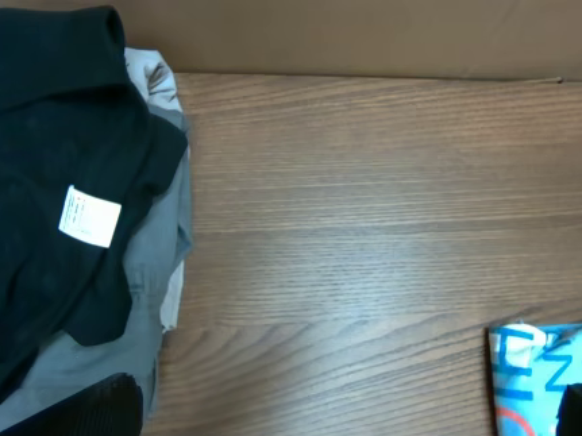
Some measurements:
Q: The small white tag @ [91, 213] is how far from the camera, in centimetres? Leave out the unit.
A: 24.5
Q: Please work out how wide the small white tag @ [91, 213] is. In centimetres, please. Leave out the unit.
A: 3.0
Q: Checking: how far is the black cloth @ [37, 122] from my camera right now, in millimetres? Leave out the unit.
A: 252
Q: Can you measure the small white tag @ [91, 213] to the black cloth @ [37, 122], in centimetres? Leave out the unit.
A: 6.5
